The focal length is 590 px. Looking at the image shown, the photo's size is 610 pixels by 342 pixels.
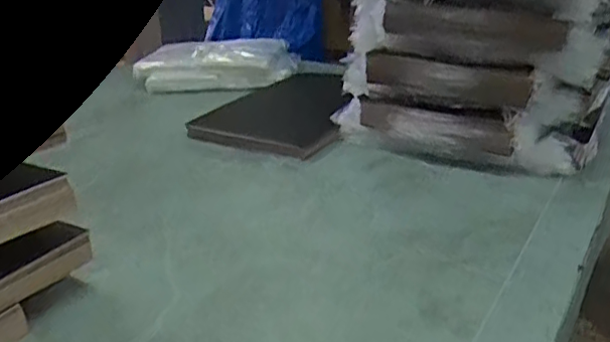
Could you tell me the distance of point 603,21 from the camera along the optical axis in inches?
28.71

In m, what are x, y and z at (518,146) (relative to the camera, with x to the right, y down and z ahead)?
(0.302, -0.035, 0.835)

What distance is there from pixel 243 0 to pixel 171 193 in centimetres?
175.2

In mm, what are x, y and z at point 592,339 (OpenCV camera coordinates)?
(848, 498, 1748)

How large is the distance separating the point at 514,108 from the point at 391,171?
0.626 feet

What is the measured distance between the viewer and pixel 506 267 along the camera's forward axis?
0.65 meters

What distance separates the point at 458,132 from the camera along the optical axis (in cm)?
86.4

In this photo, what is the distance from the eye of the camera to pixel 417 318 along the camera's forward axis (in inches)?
22.71

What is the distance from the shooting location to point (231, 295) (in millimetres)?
629

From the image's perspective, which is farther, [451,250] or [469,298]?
[451,250]

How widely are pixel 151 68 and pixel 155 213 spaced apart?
674mm

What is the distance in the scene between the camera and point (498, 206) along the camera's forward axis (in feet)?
2.51

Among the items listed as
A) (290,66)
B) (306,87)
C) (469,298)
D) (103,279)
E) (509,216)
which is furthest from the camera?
(290,66)

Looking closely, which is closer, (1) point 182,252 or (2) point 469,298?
(2) point 469,298

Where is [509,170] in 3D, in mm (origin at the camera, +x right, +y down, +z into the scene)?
(296, -1, 855)

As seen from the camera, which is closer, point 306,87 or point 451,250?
point 451,250

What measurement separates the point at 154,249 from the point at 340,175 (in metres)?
0.29

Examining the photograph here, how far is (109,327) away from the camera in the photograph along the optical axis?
1.931ft

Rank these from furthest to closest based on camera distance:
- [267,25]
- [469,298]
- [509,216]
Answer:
1. [267,25]
2. [509,216]
3. [469,298]

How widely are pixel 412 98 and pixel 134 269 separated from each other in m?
0.48

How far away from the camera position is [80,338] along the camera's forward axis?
1.890ft

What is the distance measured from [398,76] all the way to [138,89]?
74.8 cm

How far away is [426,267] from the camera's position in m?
0.66
